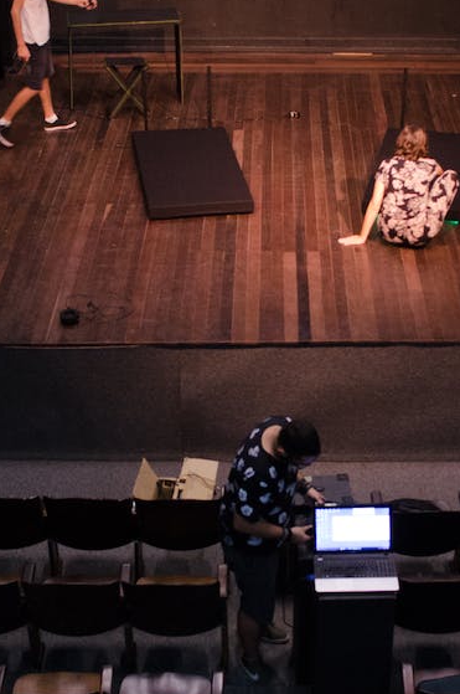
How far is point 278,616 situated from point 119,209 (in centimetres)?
370

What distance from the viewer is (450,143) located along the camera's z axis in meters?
9.37

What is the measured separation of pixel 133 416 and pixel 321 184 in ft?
8.88

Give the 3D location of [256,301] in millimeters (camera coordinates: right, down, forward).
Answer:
(155, -270, 7575)

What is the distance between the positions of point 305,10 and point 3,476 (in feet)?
20.4

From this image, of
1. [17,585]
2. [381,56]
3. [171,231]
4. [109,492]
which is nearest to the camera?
[17,585]

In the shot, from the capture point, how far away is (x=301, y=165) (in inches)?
369

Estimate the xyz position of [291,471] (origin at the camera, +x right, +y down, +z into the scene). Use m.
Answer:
(0.24, 0.48, 4.97)

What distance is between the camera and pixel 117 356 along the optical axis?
711 centimetres

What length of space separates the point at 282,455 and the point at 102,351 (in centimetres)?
242

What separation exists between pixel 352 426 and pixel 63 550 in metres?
1.81

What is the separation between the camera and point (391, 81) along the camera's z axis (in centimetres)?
1109

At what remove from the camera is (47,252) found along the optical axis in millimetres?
8146

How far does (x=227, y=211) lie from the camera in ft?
28.4

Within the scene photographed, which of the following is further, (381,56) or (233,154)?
(381,56)

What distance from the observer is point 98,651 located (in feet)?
18.8

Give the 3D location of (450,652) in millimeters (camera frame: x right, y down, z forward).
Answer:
(993, 1373, 5691)

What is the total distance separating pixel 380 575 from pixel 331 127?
574 centimetres

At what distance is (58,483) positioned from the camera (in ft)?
22.9

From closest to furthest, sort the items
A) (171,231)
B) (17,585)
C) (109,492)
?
(17,585)
(109,492)
(171,231)

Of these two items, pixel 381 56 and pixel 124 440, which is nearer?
pixel 124 440

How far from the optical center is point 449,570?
610 cm

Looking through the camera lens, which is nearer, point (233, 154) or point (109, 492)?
point (109, 492)
